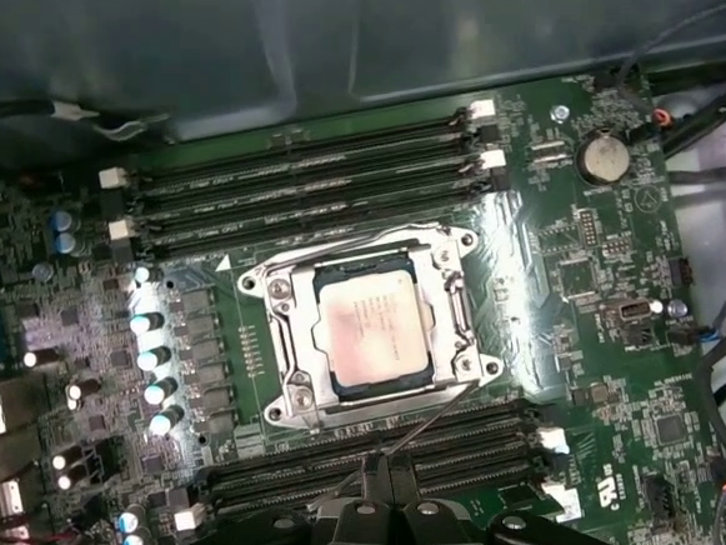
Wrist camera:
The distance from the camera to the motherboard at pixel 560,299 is 0.217 m.
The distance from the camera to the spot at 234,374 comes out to 0.206 m.
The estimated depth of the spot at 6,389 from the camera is 0.177 m.
